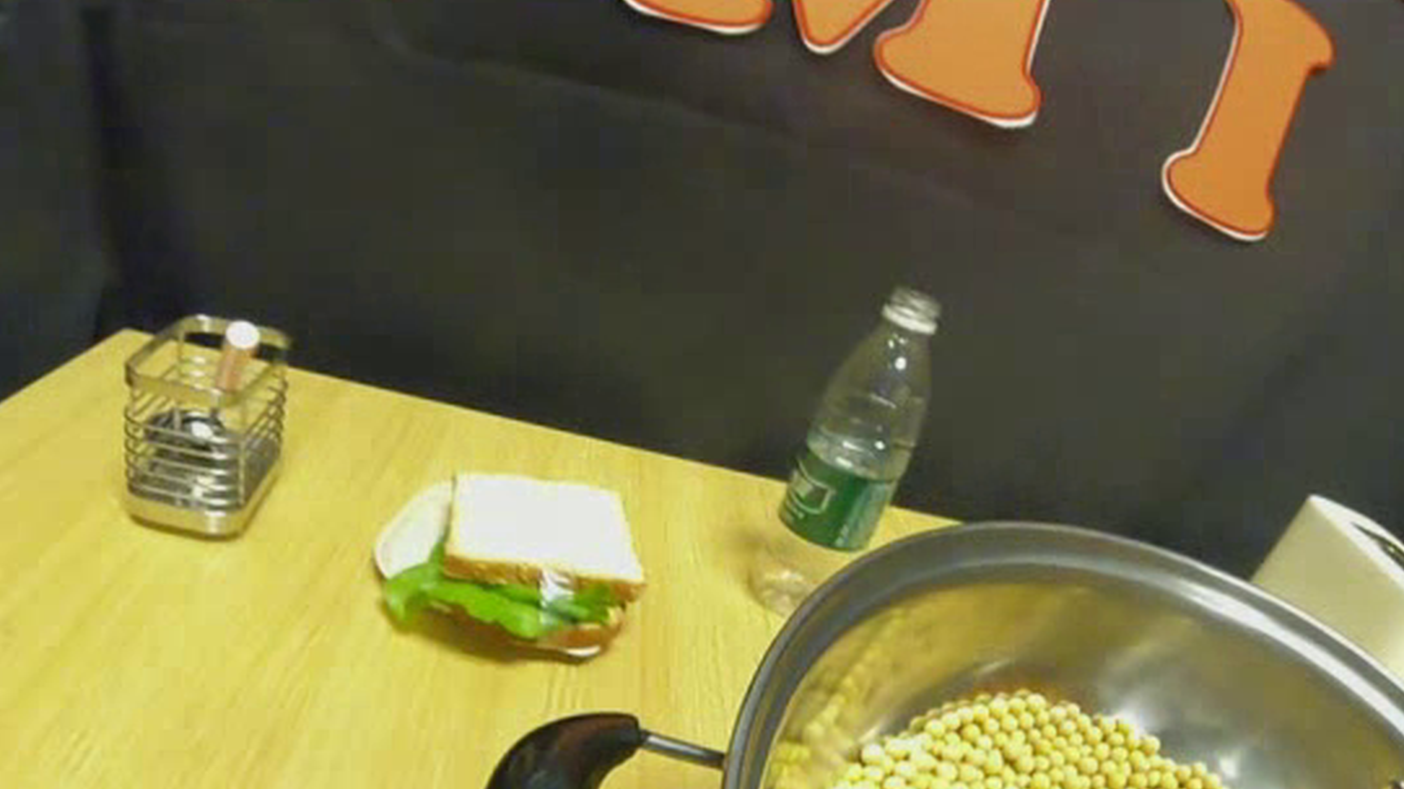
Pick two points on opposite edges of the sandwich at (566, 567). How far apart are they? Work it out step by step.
True size ≈ 10.5 cm
Opposite edges: (441, 542), (644, 583)
Size in the image = √((644 - 441)² + (583 - 542)²) = 207 px
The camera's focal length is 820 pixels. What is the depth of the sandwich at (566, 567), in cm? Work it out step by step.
Distance = focal length × true size / size in the image = 820 × 10.5 / 207 = 41.6 cm
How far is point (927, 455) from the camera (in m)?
0.693
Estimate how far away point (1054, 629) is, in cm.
25.1
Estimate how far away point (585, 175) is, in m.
0.609
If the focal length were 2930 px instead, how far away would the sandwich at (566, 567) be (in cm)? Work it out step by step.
Distance = focal length × true size / size in the image = 2930 × 10.5 / 207 = 148.6 cm
